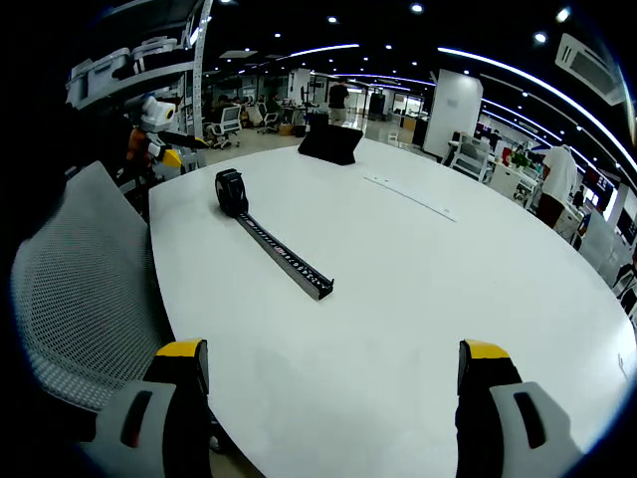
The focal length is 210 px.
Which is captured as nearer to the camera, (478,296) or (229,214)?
(478,296)

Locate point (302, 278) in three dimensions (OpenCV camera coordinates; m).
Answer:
(-0.032, 0.045, 0.278)

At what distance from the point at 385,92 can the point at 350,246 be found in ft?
22.238

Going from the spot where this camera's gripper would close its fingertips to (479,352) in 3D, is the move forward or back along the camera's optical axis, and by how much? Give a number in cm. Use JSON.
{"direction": "back", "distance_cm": 4.7}

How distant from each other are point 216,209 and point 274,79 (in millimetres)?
6764

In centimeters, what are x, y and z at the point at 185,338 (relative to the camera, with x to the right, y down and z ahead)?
(-16.9, 11.3, 19.6)

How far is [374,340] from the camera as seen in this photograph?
226 mm

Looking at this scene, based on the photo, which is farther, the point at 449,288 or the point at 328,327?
the point at 449,288

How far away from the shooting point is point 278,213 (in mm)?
421

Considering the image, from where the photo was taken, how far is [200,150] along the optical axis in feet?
3.149

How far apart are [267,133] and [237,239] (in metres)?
5.137

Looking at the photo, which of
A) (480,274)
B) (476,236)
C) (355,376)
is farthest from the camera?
(476,236)

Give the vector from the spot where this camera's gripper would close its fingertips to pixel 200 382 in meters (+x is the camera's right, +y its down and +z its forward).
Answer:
(-0.062, 0.002, -0.057)

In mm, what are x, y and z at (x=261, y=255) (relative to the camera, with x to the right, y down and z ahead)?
(-101, 17, 321)

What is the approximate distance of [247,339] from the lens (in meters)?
0.212

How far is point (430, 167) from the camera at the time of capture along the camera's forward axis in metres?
0.852

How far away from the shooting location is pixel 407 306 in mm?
267

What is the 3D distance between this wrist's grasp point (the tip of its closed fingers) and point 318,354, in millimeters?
102

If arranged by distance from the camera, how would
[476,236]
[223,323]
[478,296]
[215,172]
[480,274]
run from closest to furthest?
[223,323] < [478,296] < [480,274] < [476,236] < [215,172]

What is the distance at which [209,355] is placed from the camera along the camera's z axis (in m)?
0.187

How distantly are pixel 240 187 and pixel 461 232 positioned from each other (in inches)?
19.67

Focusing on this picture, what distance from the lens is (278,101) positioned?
4889mm

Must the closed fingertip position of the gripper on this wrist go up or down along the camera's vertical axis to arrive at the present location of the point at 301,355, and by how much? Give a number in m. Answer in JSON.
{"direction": "down", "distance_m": 0.058}

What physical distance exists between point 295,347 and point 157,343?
18.9cm

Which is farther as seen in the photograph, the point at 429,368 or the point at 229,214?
the point at 229,214

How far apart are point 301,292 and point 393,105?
263.72 inches

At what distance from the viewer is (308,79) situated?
4949mm
